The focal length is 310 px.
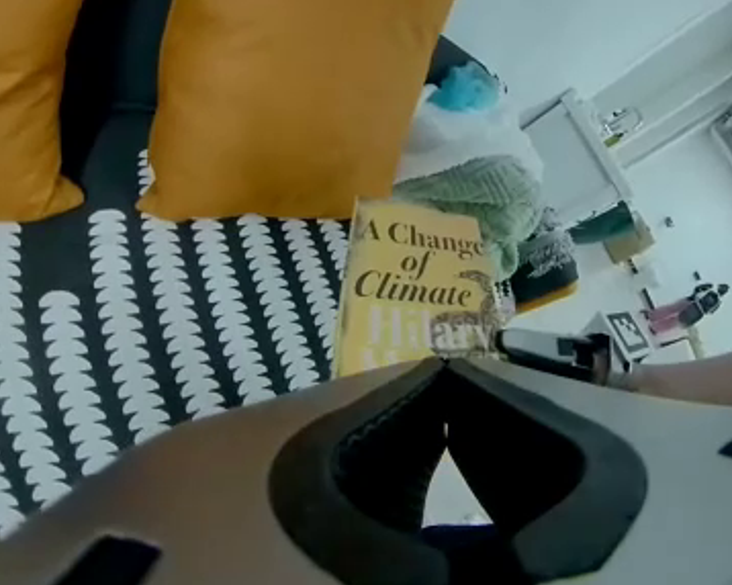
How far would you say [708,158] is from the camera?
2049mm

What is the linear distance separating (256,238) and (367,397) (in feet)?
1.202

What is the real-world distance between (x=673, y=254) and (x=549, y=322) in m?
3.002

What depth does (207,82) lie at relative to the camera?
10.04 inches

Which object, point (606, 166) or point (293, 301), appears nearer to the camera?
point (293, 301)

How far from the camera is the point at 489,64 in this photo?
57.3 centimetres

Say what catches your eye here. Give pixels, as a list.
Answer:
- book [412, 287]

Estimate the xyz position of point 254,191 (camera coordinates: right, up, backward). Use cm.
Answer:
(-14.2, 11.9, -37.1)

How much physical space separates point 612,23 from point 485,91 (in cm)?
52.1

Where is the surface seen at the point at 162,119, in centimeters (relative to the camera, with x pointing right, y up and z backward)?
(-22.9, 16.8, -28.3)

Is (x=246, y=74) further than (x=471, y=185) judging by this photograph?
No

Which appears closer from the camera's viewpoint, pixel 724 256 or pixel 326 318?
pixel 326 318

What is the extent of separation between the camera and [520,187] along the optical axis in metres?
0.470

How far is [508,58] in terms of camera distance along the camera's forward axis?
0.559m

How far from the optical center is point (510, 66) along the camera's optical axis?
59.4cm

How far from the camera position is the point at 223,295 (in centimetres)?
37.9

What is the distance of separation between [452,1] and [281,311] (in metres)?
0.482

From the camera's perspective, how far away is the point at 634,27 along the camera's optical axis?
47.6 centimetres
